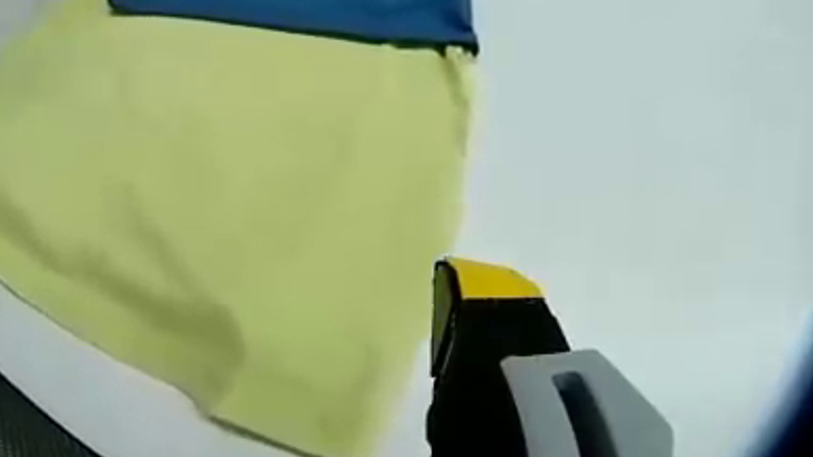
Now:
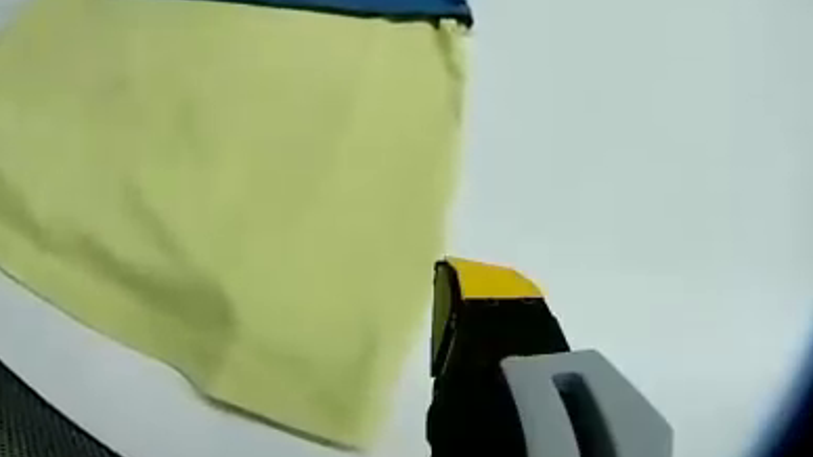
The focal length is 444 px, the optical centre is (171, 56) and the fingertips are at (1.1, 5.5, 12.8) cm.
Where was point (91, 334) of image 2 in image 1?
[97, 354]
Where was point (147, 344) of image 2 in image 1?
[153, 366]
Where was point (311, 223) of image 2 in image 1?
[315, 247]
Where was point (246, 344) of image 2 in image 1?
[250, 366]
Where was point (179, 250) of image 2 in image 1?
[182, 270]
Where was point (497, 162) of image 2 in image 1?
[501, 188]
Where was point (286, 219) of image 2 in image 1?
[290, 242]
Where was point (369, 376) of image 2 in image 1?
[370, 397]
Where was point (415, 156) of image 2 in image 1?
[420, 182]
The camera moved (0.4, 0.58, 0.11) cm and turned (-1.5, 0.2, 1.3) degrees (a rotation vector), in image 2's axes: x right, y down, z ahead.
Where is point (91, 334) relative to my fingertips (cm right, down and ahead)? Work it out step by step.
Match in image 1: (97, 354)
Lens distortion: too large to triangulate
Estimated depth ~ 17.1 cm
Right of the camera ~ -3.7 cm
Down from the camera ~ 12.7 cm
From the fingertips = (right, down, depth) - fingertips = (-3.7, 12.7, 17.1) - (1.1, 5.5, 12.8) = (-4.8, 7.2, 4.3) cm
Would closing now pinch that exact spot? no
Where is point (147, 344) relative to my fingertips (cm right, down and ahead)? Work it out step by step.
Match in image 1: (153, 366)
Lens distortion: too large to triangulate
Estimated depth ~ 16.2 cm
Right of the camera ~ -1.0 cm
Down from the camera ~ 12.4 cm
From the fingertips = (right, down, depth) - fingertips = (-1.0, 12.4, 16.2) - (1.1, 5.5, 12.8) = (-2.1, 6.9, 3.4) cm
Would closing now pinch that exact spot? no
